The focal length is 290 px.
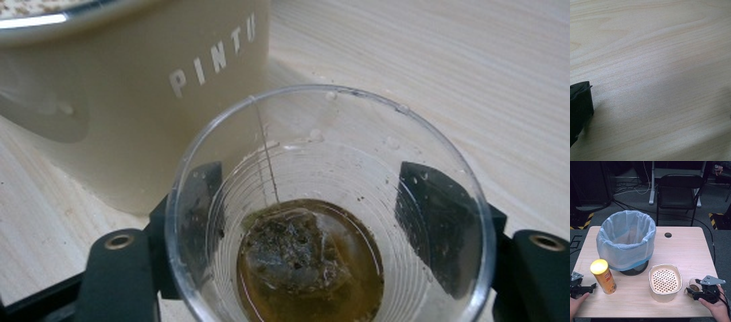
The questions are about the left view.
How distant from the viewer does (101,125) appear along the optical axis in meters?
0.11

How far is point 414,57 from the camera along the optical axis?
0.873ft

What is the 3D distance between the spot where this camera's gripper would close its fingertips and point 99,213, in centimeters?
14.3

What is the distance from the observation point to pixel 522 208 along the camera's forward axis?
18.3cm

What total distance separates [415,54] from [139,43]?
253mm

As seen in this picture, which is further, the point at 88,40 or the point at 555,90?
the point at 555,90

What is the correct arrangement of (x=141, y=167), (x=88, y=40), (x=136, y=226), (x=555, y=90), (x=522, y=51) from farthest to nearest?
(x=522, y=51) > (x=555, y=90) > (x=136, y=226) > (x=141, y=167) > (x=88, y=40)

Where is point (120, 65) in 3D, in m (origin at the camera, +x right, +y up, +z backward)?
(-0.051, 0.030, -0.091)

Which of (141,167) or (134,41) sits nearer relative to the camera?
(134,41)

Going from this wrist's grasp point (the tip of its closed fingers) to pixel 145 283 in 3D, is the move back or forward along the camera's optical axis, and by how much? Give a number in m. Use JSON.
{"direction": "back", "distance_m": 0.058}

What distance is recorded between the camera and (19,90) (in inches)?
3.39

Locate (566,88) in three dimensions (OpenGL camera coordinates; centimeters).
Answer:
(23.9, 6.3, -24.6)

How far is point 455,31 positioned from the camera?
29.1 centimetres

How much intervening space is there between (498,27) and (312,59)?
0.20 metres

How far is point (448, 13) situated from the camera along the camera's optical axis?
1.016 feet

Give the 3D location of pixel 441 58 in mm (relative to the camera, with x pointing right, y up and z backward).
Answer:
(145, 95, -266)

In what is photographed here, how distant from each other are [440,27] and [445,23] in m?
0.01

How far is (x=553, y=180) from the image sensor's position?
19.5 centimetres

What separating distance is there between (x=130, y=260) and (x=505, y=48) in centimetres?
35.0

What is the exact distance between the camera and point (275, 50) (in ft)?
0.89

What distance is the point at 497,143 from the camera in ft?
0.69

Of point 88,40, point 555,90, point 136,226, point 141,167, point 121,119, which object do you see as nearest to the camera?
point 88,40

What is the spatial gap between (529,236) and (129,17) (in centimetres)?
11.6

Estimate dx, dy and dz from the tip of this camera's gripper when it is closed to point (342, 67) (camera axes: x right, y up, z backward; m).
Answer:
(0.042, 0.091, -0.145)

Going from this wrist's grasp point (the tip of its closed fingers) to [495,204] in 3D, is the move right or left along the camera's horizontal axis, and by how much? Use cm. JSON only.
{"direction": "right", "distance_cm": 12.6}

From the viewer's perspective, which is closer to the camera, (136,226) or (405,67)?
(136,226)

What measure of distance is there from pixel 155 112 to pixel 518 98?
275 mm
